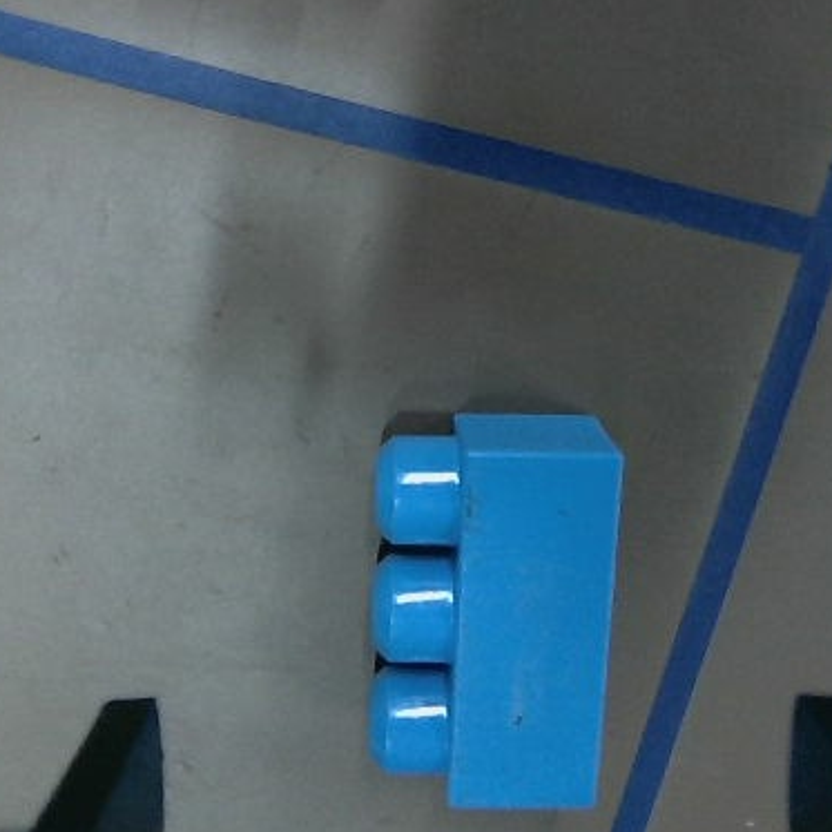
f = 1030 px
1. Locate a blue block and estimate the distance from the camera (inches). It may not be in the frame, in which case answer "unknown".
<496, 641>, 9.8 in
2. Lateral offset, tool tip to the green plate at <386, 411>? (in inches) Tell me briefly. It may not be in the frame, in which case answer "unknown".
unknown
